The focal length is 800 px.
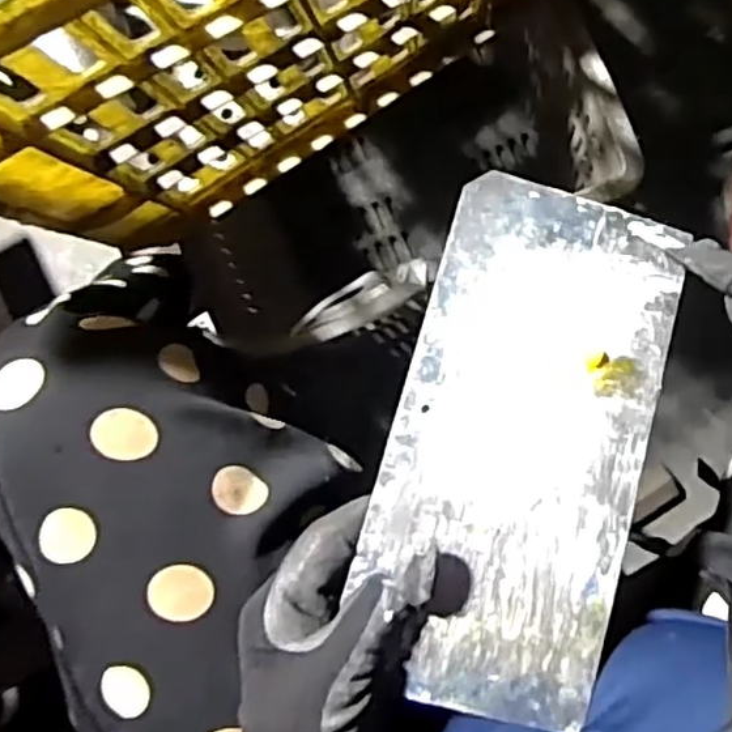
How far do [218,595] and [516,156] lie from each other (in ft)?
1.84

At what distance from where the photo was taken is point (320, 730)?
1.144 feet

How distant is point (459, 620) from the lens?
37.5 cm

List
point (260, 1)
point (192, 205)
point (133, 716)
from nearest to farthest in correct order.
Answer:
point (260, 1) < point (133, 716) < point (192, 205)

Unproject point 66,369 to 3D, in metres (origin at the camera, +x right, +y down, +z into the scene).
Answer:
(-0.133, -0.002, 0.407)

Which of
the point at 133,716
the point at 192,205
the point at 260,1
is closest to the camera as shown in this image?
the point at 260,1

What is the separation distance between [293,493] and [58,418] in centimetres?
11.2

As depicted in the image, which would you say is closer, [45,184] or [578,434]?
[578,434]

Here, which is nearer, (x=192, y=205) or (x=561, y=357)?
(x=561, y=357)

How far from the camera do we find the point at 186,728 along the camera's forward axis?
0.40 meters

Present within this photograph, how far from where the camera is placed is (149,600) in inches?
15.61

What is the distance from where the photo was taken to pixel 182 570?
0.40 m

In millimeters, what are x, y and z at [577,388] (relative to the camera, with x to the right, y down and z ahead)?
(102, 11, 378)

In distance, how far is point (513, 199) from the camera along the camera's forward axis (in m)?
0.38

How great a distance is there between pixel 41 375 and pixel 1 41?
6.16 inches

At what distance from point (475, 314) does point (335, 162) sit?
0.50m

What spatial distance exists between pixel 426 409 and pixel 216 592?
0.409 feet

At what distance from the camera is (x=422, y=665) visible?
375 mm

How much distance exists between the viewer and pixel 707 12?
2.540 ft

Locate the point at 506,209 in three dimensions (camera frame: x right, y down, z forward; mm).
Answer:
(69, -76, 380)

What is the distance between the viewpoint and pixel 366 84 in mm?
536

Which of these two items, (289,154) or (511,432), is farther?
(289,154)

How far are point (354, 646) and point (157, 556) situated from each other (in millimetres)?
101
